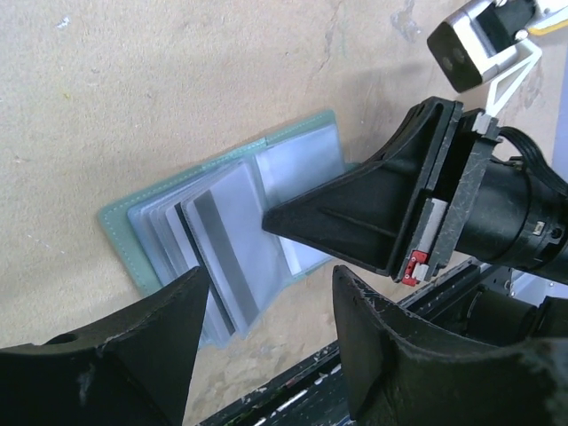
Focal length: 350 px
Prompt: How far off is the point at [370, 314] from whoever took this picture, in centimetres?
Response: 9.0 centimetres or so.

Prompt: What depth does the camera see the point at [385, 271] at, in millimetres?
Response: Around 193 millimetres.

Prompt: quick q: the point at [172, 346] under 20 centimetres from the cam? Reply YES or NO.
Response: YES

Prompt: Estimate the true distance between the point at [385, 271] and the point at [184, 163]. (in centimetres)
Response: roughly 12.6 centimetres

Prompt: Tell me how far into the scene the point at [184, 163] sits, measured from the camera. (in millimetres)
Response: I'd estimate 187 millimetres.

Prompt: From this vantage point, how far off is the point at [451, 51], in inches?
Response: I'd say 7.8 inches.

